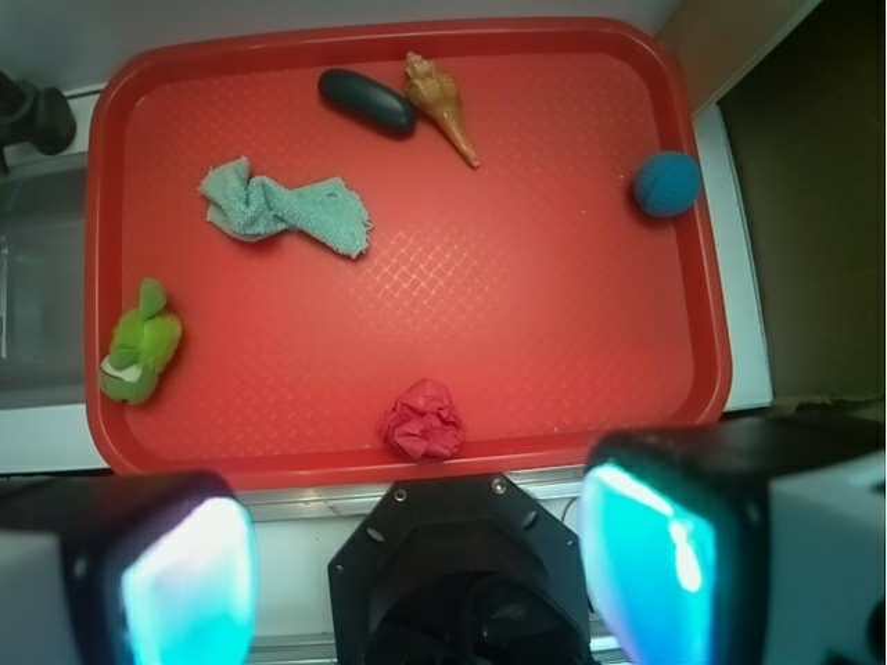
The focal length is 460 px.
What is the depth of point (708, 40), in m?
0.26
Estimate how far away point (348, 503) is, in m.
0.28
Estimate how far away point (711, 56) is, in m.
0.27
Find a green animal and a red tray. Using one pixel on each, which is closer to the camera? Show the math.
Green animal: at (148, 331), depth: about 25.5 cm
Red tray: at (516, 283), depth: about 29.3 cm
Compare the depths: 25.5 < 29.3
Closer to the camera: green animal
